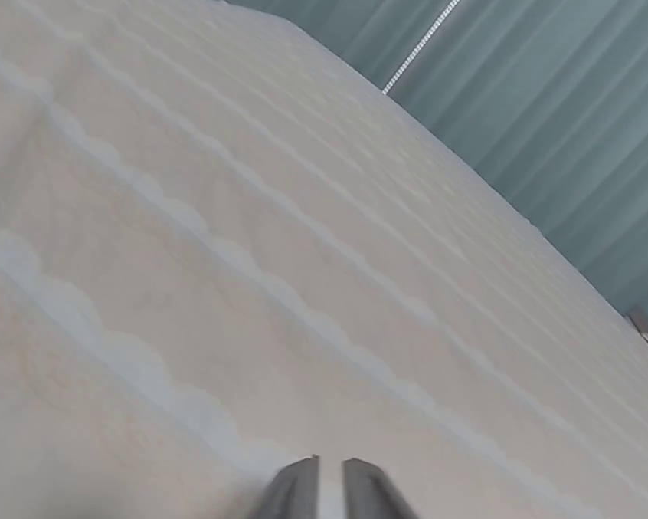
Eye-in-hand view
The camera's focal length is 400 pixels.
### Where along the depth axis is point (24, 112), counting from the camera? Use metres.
approximately 0.162 metres

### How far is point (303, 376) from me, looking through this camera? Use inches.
approximately 6.3 inches

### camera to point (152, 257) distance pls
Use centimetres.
approximately 15.5 centimetres

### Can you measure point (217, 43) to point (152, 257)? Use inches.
approximately 15.0 inches

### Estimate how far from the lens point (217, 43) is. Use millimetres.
approximately 431 millimetres

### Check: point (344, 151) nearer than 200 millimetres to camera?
no

